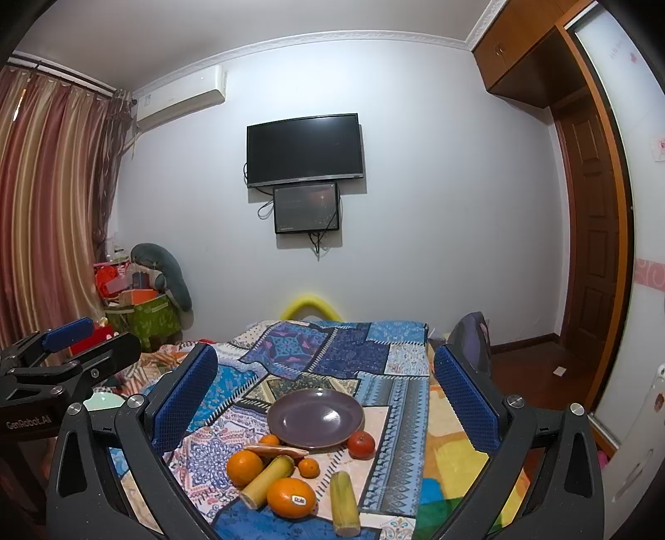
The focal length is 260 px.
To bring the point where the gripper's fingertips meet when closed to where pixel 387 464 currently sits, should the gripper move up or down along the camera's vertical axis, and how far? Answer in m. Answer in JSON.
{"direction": "down", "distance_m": 0.283}

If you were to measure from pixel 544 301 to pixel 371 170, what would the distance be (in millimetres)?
1708

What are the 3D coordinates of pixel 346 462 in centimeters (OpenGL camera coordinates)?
(3.6, -32.1, -35.6)

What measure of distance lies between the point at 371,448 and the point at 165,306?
1689mm

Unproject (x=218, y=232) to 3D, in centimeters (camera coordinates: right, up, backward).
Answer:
(-72.4, 29.1, -163.1)

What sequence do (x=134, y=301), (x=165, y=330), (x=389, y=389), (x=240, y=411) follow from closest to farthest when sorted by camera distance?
(x=240, y=411) → (x=389, y=389) → (x=134, y=301) → (x=165, y=330)

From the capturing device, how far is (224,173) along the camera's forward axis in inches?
61.65

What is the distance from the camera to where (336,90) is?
140.7 centimetres

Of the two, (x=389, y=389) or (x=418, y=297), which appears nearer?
(x=389, y=389)

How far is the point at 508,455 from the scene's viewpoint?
1.68 inches

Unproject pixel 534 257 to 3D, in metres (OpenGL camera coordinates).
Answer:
(1.573, 0.134, -1.455)

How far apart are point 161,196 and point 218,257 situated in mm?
719

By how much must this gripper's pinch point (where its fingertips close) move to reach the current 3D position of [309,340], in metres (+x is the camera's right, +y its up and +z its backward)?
(-0.053, -0.179, -0.703)

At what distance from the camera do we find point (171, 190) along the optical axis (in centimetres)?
161.6

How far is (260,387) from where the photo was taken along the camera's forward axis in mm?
589

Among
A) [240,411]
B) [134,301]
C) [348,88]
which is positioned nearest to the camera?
[240,411]

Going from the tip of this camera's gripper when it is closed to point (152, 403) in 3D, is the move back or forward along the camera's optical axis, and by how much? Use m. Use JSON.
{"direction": "back", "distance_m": 0.061}

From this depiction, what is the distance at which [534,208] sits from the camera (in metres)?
1.396

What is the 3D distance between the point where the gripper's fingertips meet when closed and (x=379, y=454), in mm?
379

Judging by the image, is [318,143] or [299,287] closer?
[318,143]

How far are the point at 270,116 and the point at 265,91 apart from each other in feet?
0.748

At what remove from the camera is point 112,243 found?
1578 mm

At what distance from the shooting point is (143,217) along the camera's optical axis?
166.6 cm

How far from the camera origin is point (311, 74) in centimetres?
139.6

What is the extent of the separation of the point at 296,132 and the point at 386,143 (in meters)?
0.574

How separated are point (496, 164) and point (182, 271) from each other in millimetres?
2396
